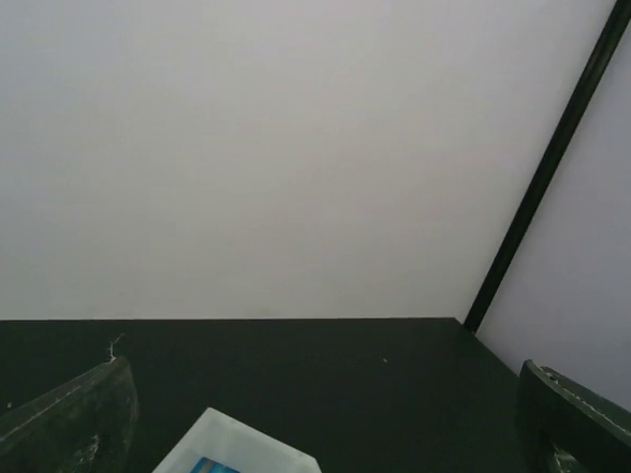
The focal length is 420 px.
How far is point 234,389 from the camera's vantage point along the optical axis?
0.649 meters

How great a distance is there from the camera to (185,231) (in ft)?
2.359

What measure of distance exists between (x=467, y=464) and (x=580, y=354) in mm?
399

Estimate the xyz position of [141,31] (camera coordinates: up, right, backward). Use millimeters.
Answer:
(276, -234, -568)

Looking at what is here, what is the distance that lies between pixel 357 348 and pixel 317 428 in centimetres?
24.2

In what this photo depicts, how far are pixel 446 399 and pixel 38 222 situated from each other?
2.432ft

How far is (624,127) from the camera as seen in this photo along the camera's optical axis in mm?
815

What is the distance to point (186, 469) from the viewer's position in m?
0.468

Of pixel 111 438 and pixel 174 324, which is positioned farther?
pixel 174 324

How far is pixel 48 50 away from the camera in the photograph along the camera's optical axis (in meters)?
0.541

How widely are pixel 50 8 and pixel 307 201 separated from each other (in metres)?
0.459

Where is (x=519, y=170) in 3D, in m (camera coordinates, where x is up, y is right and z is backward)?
(0.151, 0.463, -0.943)

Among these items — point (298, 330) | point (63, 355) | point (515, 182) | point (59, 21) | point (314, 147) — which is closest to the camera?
point (59, 21)

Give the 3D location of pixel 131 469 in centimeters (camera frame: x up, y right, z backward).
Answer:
(-27.3, -21.6, -48.9)

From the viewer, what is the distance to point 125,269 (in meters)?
0.709

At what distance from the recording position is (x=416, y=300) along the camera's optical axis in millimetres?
1014

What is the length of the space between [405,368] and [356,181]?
0.375 m

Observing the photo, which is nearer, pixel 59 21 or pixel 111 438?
pixel 111 438

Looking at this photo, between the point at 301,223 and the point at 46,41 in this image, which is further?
the point at 301,223

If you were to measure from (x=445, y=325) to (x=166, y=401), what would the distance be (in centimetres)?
68.3

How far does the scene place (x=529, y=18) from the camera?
30.44 inches

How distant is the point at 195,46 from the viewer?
0.599 m

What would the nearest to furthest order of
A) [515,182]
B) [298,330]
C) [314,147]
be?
[314,147] → [298,330] → [515,182]
